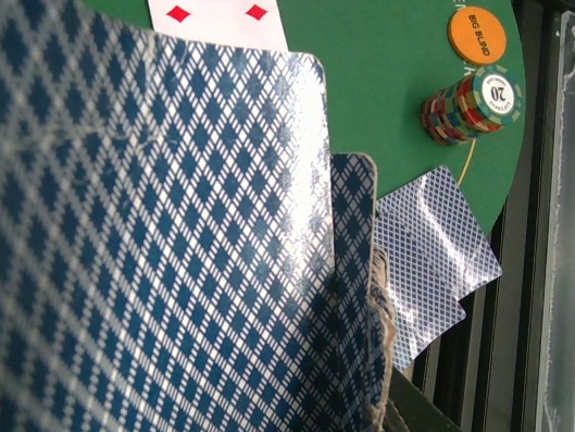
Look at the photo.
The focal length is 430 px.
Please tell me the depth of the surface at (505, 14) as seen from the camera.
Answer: 0.349 m
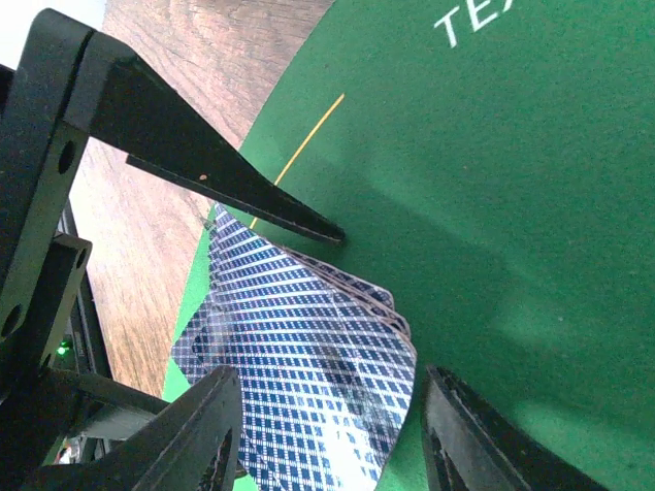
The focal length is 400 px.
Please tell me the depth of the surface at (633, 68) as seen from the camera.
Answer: 0.076 m
